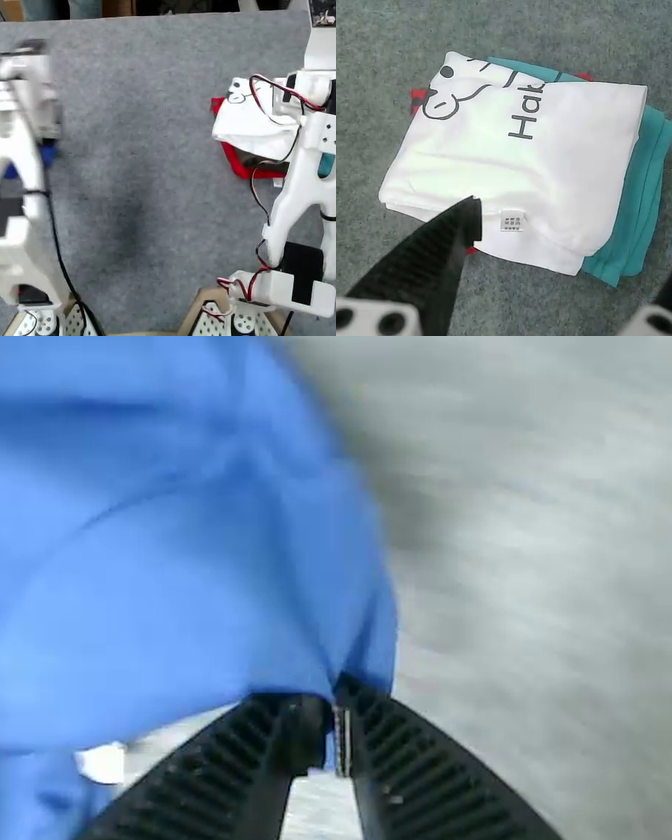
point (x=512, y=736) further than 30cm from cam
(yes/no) No
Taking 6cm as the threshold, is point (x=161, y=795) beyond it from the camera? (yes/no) Yes
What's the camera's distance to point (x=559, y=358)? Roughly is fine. 18cm
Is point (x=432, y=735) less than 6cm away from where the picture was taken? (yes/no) No
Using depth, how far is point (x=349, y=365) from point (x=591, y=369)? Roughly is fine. 7cm
